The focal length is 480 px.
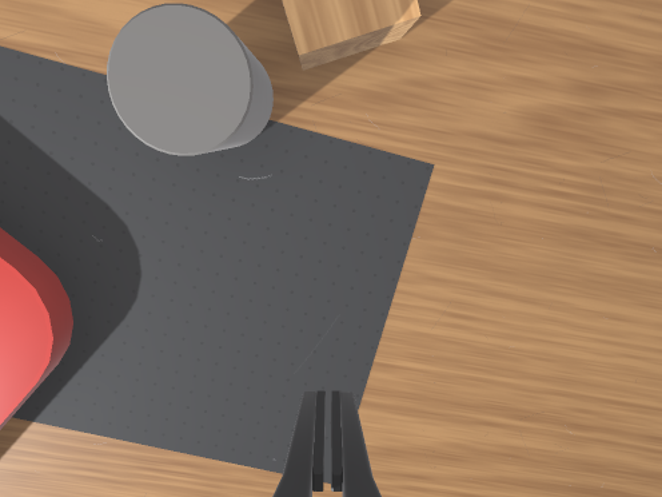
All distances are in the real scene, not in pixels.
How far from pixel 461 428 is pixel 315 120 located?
220 millimetres

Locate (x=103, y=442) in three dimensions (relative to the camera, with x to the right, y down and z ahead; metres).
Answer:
(-0.149, 0.127, 0.318)

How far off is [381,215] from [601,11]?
0.163 m

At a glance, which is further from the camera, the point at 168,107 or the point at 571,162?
the point at 571,162

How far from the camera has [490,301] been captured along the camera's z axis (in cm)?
30.2

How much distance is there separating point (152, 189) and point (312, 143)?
0.096 m

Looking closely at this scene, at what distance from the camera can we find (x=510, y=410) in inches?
12.61

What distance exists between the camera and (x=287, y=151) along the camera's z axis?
277 millimetres

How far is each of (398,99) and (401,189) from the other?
5.0cm

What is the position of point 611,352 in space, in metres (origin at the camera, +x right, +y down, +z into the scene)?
(0.181, 0.067, 0.312)

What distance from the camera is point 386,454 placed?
32.6 centimetres

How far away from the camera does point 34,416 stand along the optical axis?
1.025ft

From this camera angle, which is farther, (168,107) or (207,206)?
(207,206)

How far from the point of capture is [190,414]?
1.033ft

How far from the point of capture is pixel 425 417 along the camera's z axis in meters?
0.320

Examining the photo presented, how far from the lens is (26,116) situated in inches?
10.58

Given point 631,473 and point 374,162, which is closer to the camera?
point 374,162

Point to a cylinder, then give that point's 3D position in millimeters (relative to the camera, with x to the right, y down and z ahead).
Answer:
(187, 82), at (-55, -63, 185)
